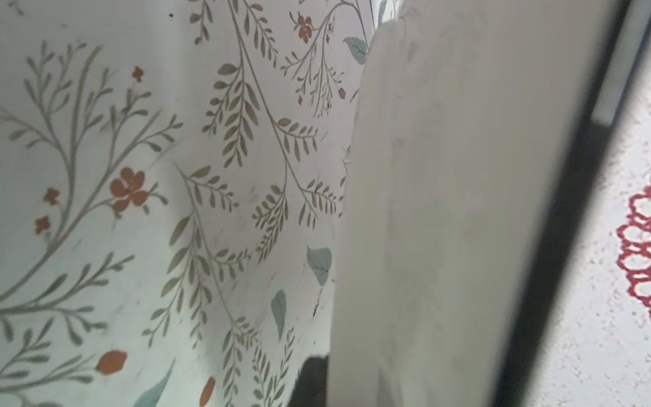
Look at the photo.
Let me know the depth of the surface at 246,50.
It's roughly 181 millimetres from the lens.
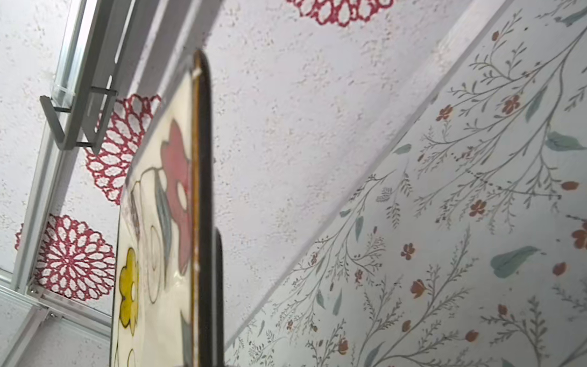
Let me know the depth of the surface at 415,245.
It's roughly 386 millimetres from the lens.
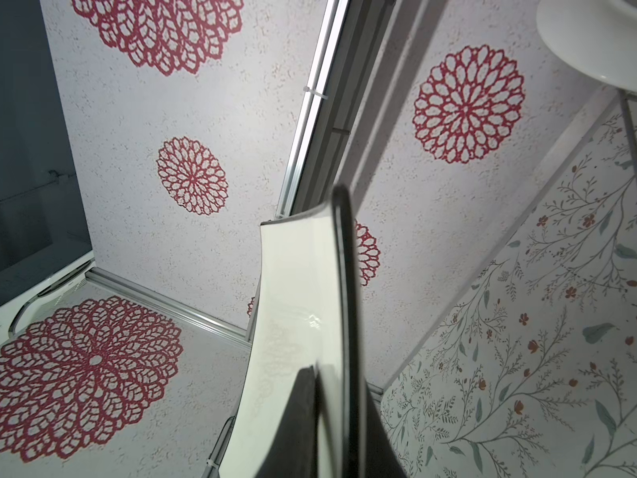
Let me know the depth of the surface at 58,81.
It's roughly 567 millimetres from the lens.
